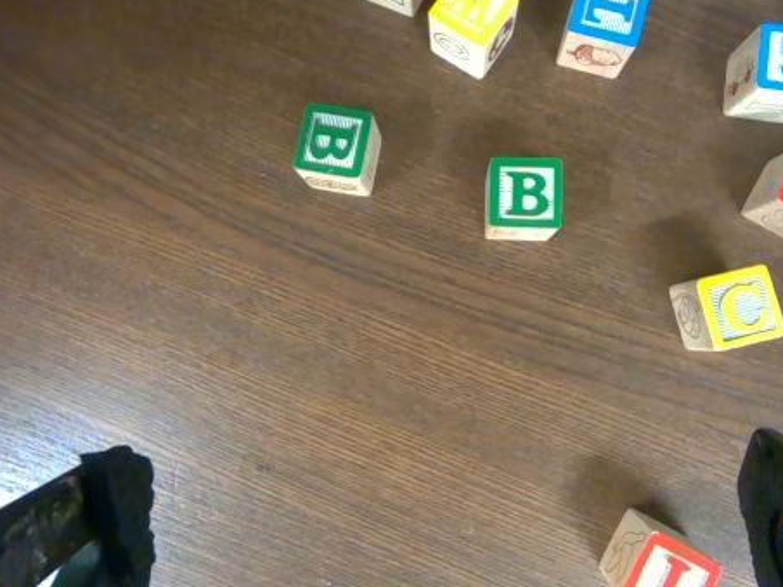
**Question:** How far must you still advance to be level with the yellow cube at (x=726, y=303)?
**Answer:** ~12.6cm

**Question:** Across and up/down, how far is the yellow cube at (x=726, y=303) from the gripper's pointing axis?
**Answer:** 12.0cm right / 3.6cm down

